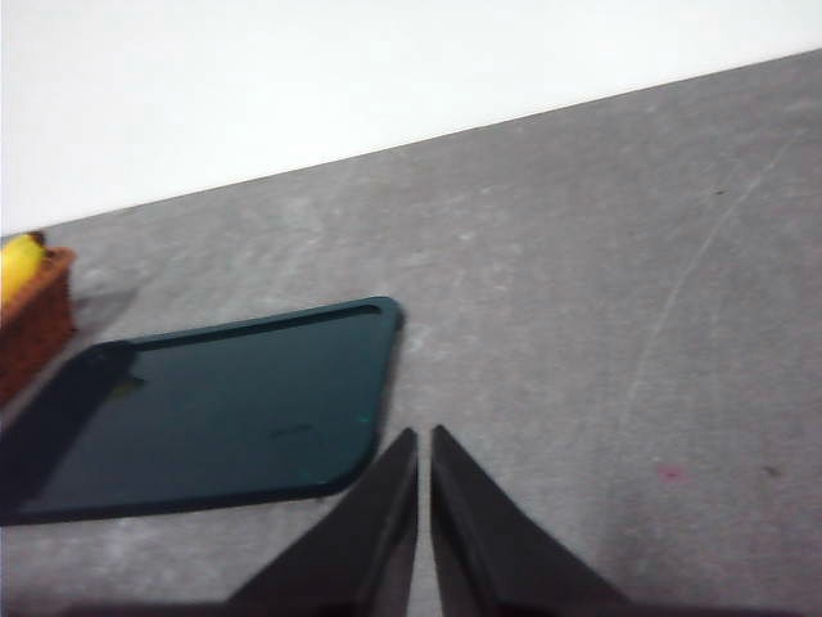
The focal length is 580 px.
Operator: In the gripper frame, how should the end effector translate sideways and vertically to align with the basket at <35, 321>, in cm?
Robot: left: 30.0 cm, then down: 10.3 cm
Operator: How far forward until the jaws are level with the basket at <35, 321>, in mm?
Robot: 315 mm
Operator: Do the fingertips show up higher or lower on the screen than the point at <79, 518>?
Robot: higher
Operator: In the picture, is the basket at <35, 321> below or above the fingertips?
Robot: above
